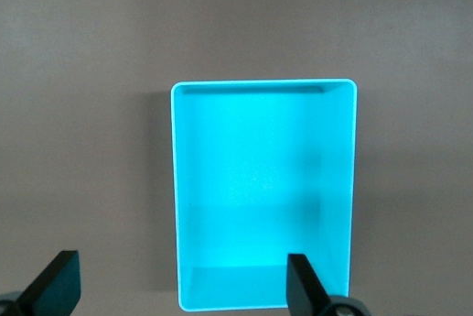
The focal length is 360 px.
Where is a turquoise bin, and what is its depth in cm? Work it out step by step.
Location: (263, 148)
Endpoints: (263, 81), (267, 307)
Size in pixels = √((267 - 263)² + (307 - 81)²) = 226 px
Actual size ≈ 32.4 cm
Depth = focal length · actual size / size in pixels = 360 · 32.4 / 226 = 51.6 cm
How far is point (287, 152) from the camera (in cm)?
55.8
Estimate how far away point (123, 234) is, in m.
0.577
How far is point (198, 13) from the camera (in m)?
0.532
